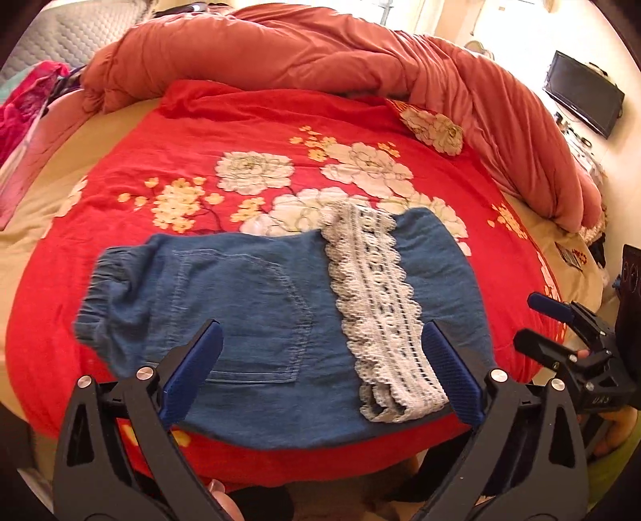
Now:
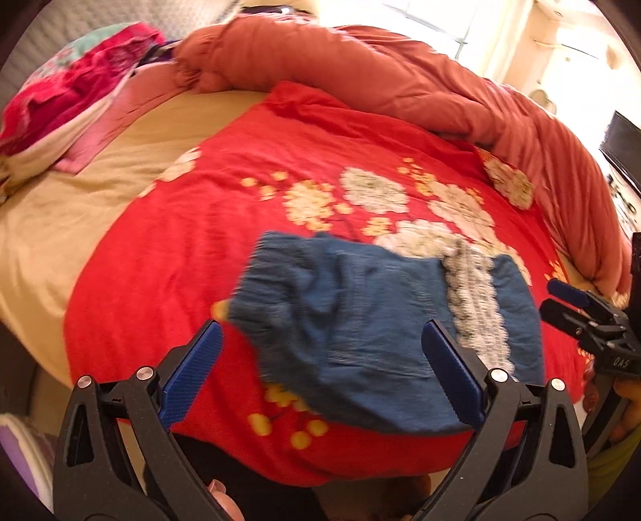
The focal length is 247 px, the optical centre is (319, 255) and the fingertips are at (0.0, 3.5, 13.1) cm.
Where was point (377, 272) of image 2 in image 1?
[215, 265]
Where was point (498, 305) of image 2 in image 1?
[404, 273]
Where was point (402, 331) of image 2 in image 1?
[240, 330]
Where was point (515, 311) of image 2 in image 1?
[435, 276]
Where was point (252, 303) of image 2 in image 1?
[85, 323]
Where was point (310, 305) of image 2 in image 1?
[118, 318]
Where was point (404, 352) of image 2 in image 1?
[241, 355]
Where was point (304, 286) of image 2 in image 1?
[115, 299]
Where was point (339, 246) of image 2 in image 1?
[178, 245]
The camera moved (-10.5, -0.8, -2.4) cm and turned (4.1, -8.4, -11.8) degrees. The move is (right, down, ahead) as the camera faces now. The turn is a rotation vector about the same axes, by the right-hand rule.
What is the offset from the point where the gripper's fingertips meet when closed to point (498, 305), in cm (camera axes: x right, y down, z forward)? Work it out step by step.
Match in image 1: (404, 273)
Lens distortion: too large to triangulate
Depth ≈ 23.4 cm
Right of the camera ≈ 21.3 cm
Down from the camera ≈ 5.9 cm
Offset = (right, down, depth) - fingertips = (21.3, 5.9, 23.4) - (0.0, 3.5, 13.1) = (21.3, 2.4, 10.3) cm
Between the fingers? no
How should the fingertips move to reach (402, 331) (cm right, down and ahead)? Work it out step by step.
Match in image 1: (240, 330)
Lens distortion: too large to triangulate
Depth ≈ 18.3 cm
Right of the camera ≈ 6.6 cm
Down from the camera ≈ 6.0 cm
Offset = (right, down, depth) - fingertips = (6.6, 6.0, 18.3) - (0.0, 3.5, 13.1) = (6.6, 2.5, 5.2) cm
Between the fingers? no
